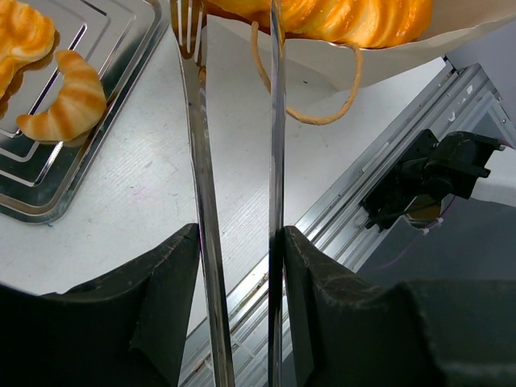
Operator: I need to line up with the silver tray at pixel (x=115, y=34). How far sideways in mm? A rough figure will do. Answer in JSON. Use signs: + is left.
Robot: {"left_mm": 179}
Operator: lateral delta fingertips to the paper bag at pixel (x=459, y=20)
Use mm. A rough figure will do. Answer in JSON. Positive means left.
Robot: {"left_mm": -230}
Operator: What's the distance from my viewpoint to the silver tray in mm? A rough figure will do. Answer in JSON.
Robot: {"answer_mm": 418}
Operator: How far forward, along the gripper's axis, is the paper bag from the tips of the jaws in mm? A rough figure will do. Answer in JSON.
Robot: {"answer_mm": 284}
